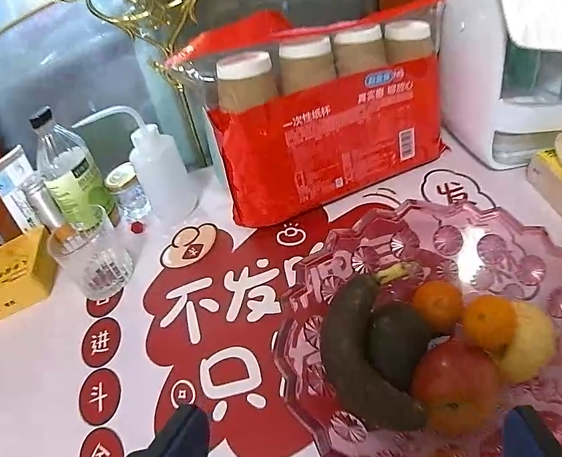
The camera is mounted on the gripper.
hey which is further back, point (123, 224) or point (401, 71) Point (123, 224) lies farther out.
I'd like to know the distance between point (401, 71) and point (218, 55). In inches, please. About 7.7 in.
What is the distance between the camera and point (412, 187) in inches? It's 19.3 in away.
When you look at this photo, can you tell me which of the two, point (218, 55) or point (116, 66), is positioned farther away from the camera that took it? Point (116, 66) is the more distant one.
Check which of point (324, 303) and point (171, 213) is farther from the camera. Point (171, 213) is more distant.
